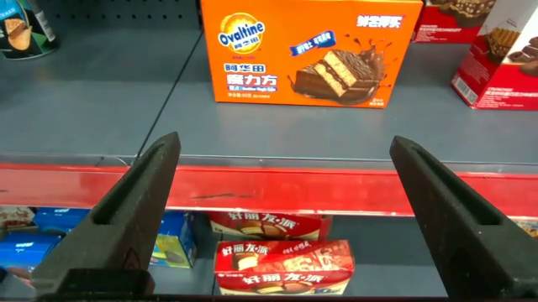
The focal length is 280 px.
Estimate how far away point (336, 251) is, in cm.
48.4
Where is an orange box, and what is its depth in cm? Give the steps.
Pixel: (307, 50)
Opposite edges: (209, 54), (404, 54)
Span in pixels = 404 - 209 = 195 px
Real span ≈ 17.6 cm
Depth = focal length * real span / span in pixels = 280 * 17.6 / 195 = 25.3 cm
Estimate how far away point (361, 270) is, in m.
0.565
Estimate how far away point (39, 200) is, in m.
0.239
